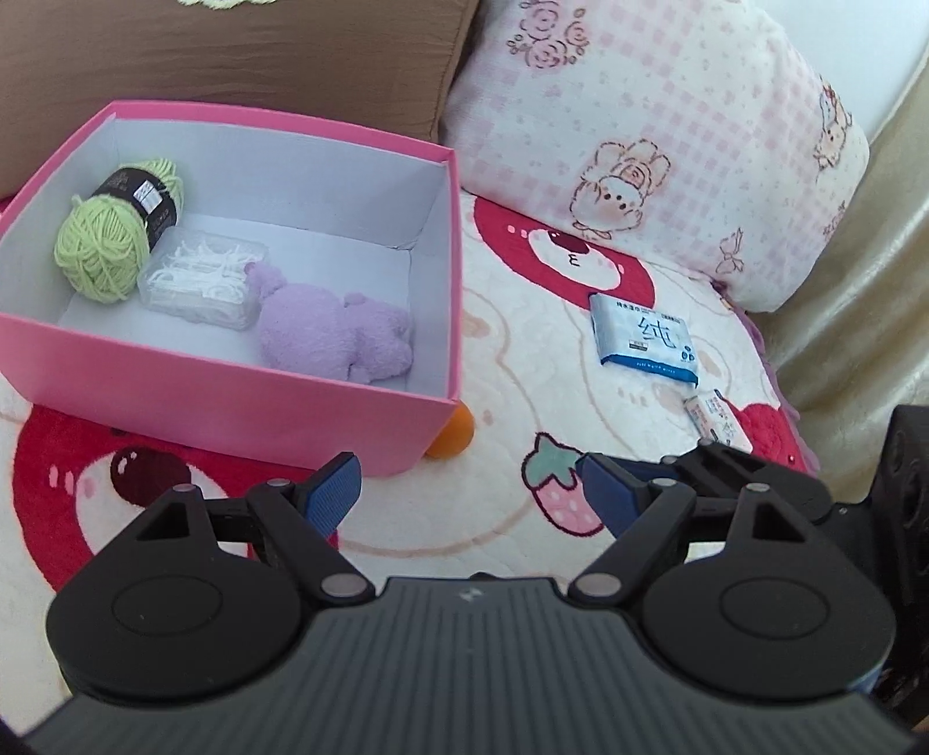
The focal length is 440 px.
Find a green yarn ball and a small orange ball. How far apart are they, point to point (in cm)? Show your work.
Green yarn ball: at (114, 223), depth ≈ 19.9 cm
Small orange ball: at (459, 439), depth ≈ 26.5 cm
Offset across the image ≈ 26.0 cm
Depth offset = 26.5 − 19.9 = 6.6 cm
Total distance = √(offset across the image² + depth offset²) = √(26.0² + 6.6²) = 26.8 cm
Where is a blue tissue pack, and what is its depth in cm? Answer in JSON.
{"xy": [637, 337], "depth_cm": 38.3}
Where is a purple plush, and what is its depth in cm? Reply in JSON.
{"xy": [314, 334], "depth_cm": 24.6}
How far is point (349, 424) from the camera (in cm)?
18.7
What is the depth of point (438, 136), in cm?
40.4
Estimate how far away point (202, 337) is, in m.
0.252
